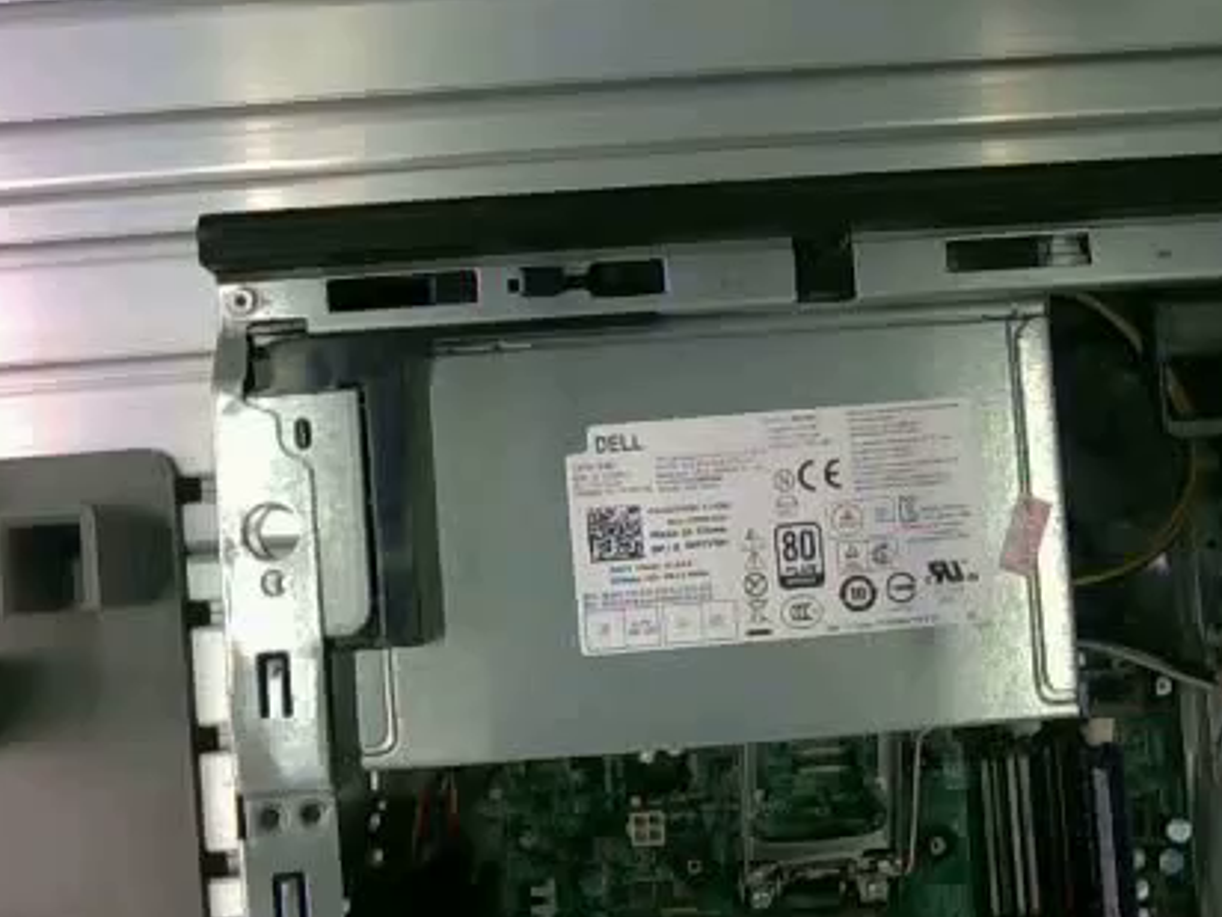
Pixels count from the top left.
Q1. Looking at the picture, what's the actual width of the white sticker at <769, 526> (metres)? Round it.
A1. ~0.04m

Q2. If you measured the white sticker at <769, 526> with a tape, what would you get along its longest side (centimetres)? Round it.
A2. ~8cm

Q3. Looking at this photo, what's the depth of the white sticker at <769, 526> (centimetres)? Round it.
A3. ~22cm

